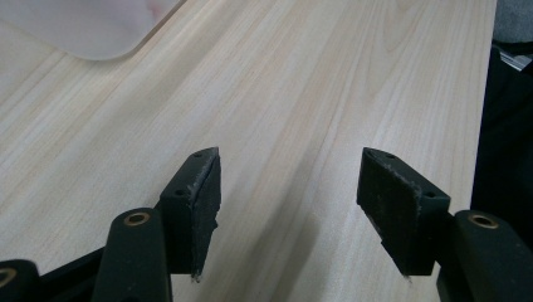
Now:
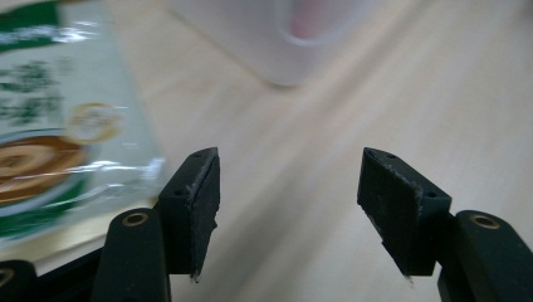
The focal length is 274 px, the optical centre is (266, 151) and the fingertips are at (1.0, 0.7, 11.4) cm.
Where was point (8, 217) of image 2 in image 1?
out of view
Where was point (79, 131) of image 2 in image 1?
out of view
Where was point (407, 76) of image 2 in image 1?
[269, 30]
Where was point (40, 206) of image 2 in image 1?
out of view
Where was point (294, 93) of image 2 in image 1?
[119, 69]
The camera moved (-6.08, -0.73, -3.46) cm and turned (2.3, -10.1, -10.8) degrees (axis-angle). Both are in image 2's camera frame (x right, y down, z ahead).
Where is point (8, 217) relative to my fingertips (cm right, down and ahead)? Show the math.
In image 1: out of view, so can't triangulate
Depth ≈ 12.8 cm
Right of the camera = (x - centre x) * depth / focal length = (8 - 266) * 12.8 / 274 = -12.1 cm
Down from the camera = (y - centre y) * depth / focal length = (217 - 151) * 12.8 / 274 = 3.1 cm
From the fingertips = (right, down, depth) - fingertips = (-12.1, 3.1, 12.8) - (1.0, 0.7, 11.4) = (-13.1, 2.4, 1.4) cm
Would the fingertips close on that exact spot? no
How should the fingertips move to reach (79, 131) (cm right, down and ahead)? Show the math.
In image 1: out of view, so can't triangulate
Depth ≈ 15.2 cm
Right of the camera = (x - centre x) * depth / focal length = (79 - 266) * 15.2 / 274 = -10.4 cm
Down from the camera = (y - centre y) * depth / focal length = (131 - 151) * 15.2 / 274 = -1.1 cm
From the fingertips = (right, down, depth) - fingertips = (-10.4, -1.1, 15.2) - (1.0, 0.7, 11.4) = (-11.4, -1.8, 3.8) cm
Would the fingertips close on that exact spot? no
